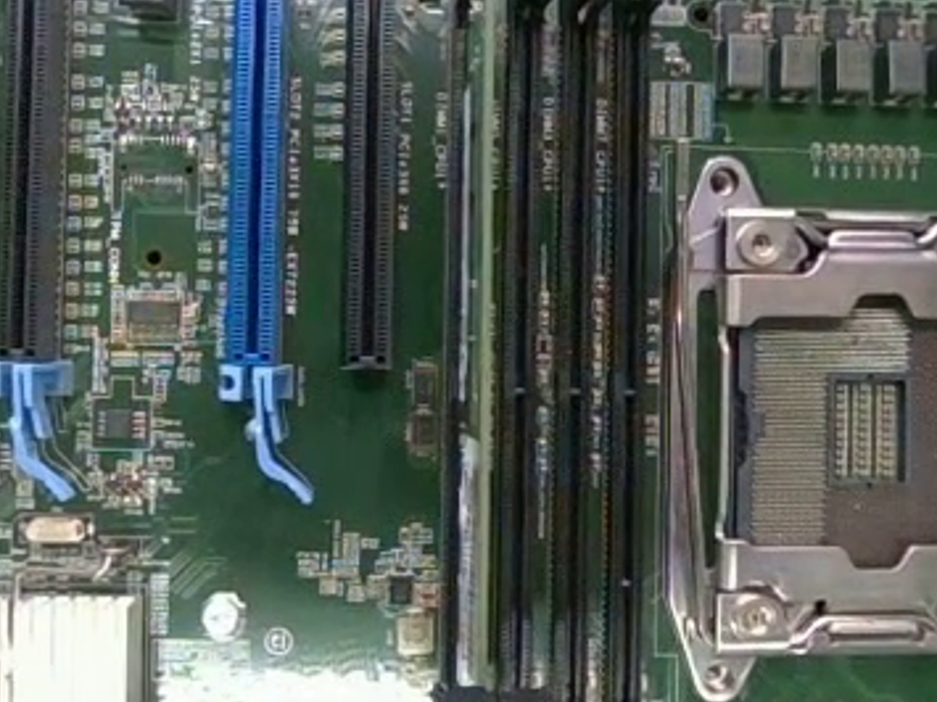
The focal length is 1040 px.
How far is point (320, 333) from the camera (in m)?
0.194
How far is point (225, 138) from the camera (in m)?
0.194
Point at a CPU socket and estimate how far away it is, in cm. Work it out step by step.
Location: (867, 442)
Endpoints: (878, 212), (878, 653)
Size in pixels = 653 - 212 = 441 px
Physical size ≈ 8.3 cm
Depth = focal length × physical size / size in pixels = 1040 × 8.3 / 441 = 19.6 cm
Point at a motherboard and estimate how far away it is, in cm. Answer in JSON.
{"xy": [304, 209], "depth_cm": 19.4}
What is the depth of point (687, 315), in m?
0.196
